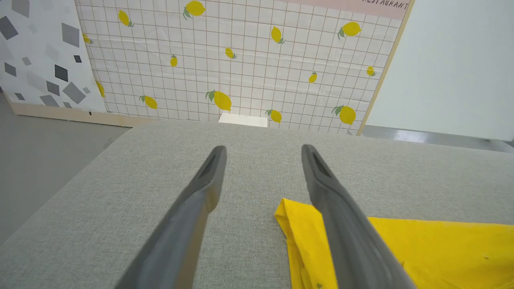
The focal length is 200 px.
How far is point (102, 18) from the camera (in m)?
0.736
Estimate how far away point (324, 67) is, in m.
0.814
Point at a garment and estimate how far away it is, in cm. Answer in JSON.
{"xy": [454, 254], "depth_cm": 19.7}
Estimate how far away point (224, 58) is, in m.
0.809
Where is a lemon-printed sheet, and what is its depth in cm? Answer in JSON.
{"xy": [277, 60], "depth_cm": 80.7}
